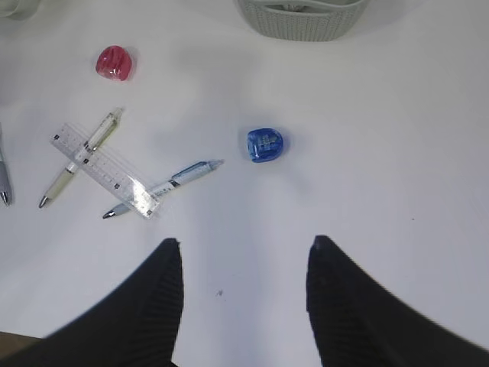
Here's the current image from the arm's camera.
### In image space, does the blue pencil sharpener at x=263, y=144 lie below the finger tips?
Nope.

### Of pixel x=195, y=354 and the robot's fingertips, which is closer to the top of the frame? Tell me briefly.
The robot's fingertips are closer to the top edge than pixel x=195, y=354.

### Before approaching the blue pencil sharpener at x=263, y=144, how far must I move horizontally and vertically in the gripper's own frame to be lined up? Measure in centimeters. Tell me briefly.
The gripper should go 3.0cm right and 7.6cm down.

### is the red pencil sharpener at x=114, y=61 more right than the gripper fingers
nope

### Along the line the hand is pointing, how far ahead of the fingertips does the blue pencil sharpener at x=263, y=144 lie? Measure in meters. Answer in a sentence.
Along the gripper's pointing direction, the blue pencil sharpener at x=263, y=144 lies ahead of the fingertips by 0.294m.

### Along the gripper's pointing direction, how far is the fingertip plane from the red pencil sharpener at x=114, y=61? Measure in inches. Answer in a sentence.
Along where the gripper points, the separation between its tips and the red pencil sharpener at x=114, y=61 is 14.9in.

